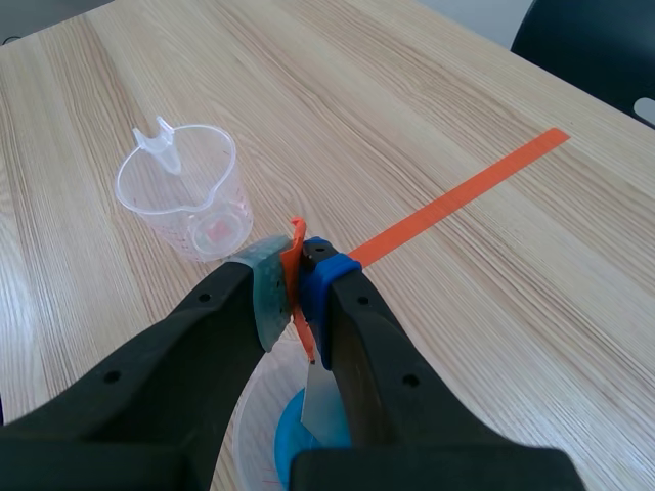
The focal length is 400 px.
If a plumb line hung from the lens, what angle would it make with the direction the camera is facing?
33 degrees.

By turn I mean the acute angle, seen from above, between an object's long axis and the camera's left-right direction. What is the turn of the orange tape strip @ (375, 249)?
32 degrees.

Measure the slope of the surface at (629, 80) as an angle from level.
73 degrees.

